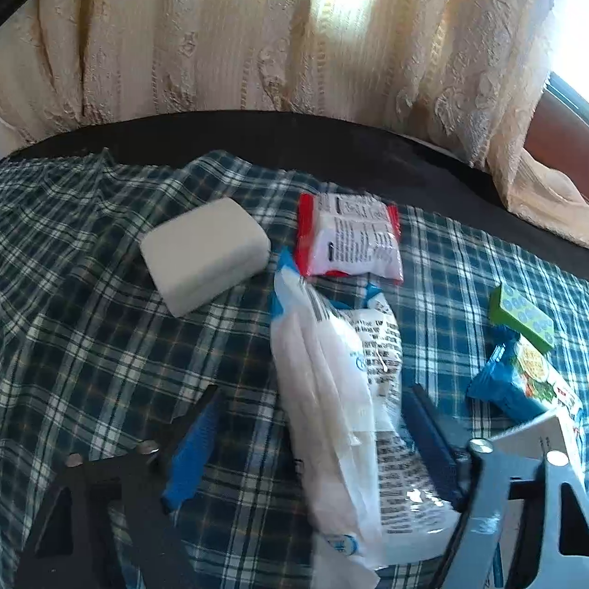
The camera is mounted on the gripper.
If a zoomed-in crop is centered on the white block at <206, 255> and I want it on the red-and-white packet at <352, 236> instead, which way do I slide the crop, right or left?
right
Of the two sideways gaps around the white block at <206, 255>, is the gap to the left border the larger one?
no
